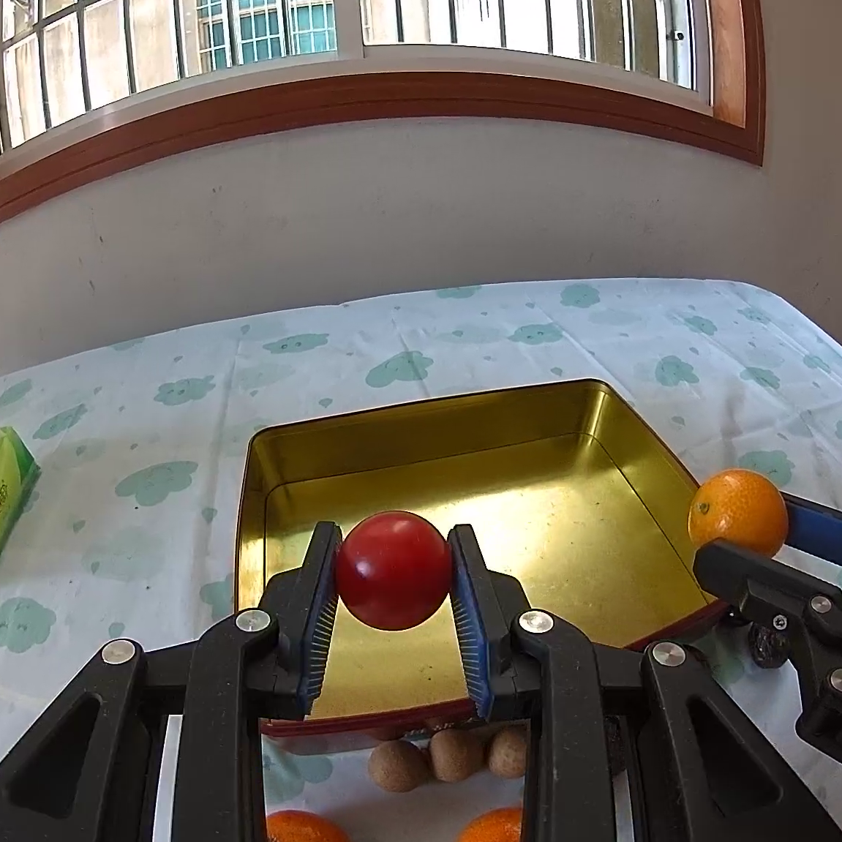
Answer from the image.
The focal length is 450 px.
Question: I need the red tomato seen at (391, 572) at the orange seen at (737, 506). Do I move it left or right in the picture?
Answer: right

Question: Is the red tomato seen at (391, 572) less than 4 centimetres wide from edge to edge? Reply YES or NO.
Answer: YES.

